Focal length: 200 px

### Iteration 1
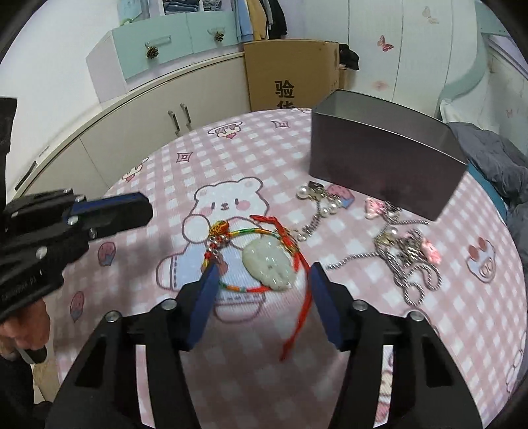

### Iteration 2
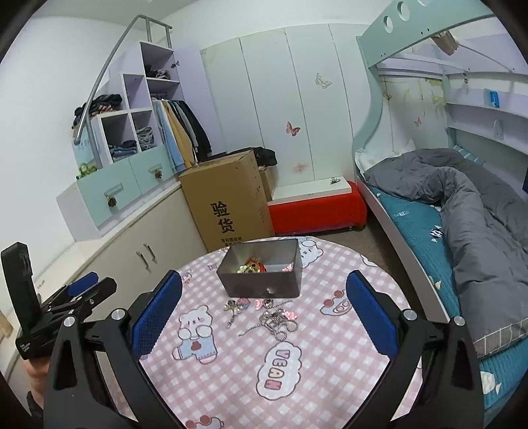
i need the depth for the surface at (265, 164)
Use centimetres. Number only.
156.5

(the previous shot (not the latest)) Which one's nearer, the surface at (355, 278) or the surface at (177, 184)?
surface at (355, 278)

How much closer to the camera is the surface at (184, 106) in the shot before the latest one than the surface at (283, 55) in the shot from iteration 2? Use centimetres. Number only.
61.8

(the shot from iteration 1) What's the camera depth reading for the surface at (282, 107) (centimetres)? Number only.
97.8

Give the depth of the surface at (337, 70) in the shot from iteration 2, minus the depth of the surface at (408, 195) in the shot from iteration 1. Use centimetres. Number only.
115.7

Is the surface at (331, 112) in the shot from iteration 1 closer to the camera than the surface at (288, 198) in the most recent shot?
yep

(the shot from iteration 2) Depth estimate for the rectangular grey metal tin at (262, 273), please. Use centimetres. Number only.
32.7

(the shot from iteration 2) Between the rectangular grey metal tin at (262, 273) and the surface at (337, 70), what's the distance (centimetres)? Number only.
173.2

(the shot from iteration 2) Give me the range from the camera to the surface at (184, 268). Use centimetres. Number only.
50.3

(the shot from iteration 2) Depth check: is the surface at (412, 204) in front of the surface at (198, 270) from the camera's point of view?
nope

